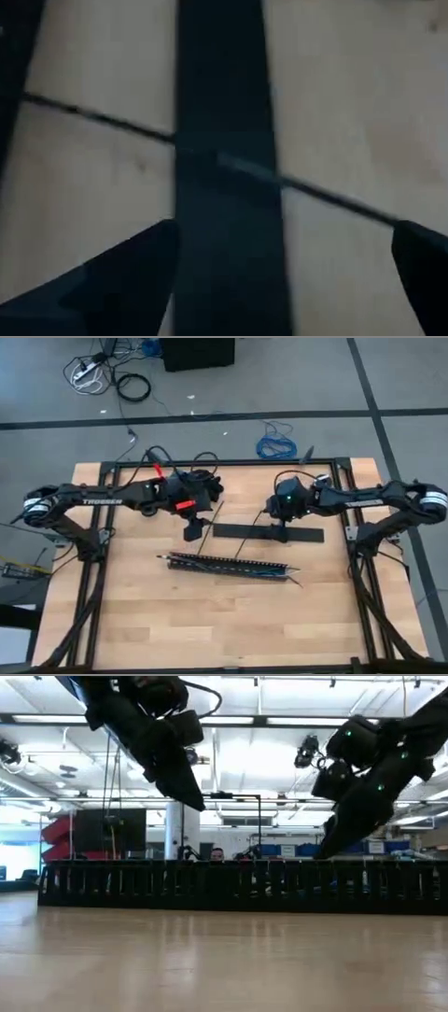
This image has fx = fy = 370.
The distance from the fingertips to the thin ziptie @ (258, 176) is 7.1 centimetres.
